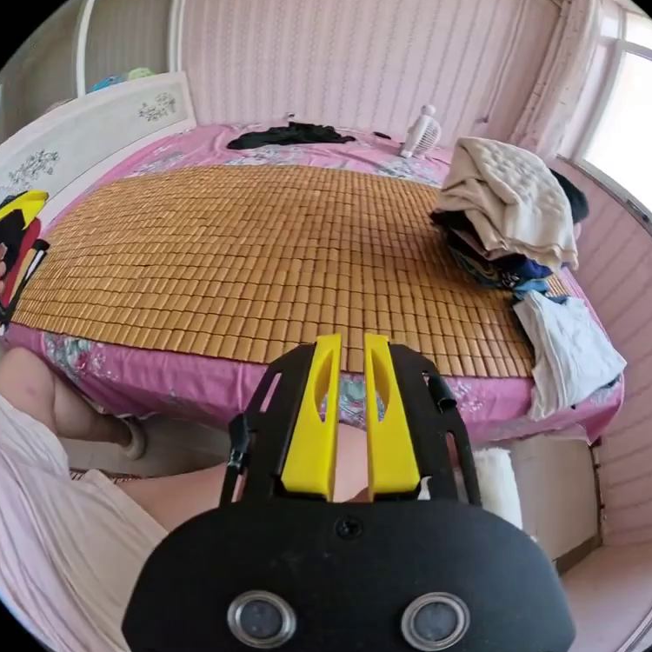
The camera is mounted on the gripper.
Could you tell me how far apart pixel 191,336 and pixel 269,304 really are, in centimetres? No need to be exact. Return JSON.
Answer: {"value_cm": 15}
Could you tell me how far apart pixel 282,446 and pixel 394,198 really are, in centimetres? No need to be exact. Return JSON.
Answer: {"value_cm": 87}
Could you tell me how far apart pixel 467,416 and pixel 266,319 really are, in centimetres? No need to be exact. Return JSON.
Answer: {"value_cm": 39}
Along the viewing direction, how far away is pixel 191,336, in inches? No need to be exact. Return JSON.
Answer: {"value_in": 15}
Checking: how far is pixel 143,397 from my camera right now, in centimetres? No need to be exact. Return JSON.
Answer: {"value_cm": 39}
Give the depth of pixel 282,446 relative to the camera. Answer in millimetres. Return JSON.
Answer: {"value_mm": 67}
